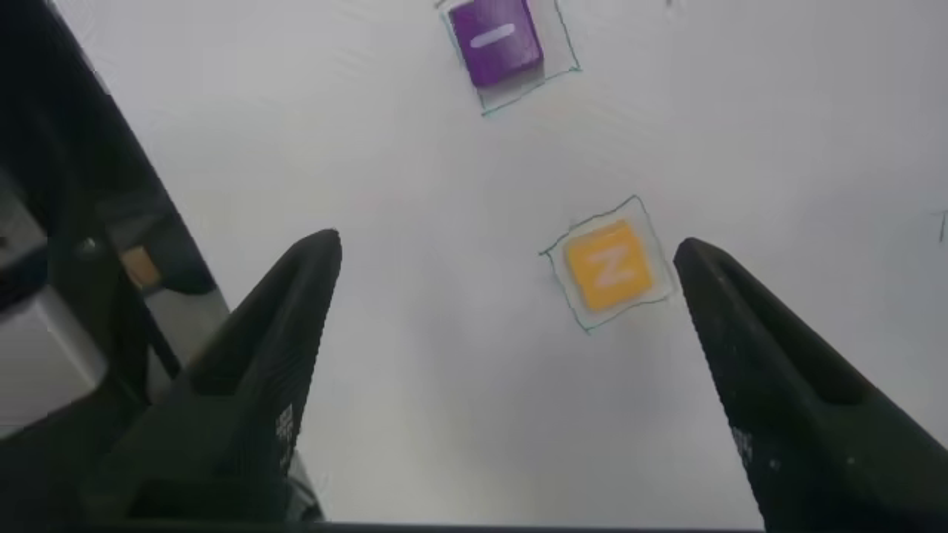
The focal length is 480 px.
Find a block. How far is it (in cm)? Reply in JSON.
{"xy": [495, 31], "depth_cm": 18.6}
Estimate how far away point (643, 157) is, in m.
0.21
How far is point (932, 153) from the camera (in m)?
0.19
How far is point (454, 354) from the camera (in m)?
0.25
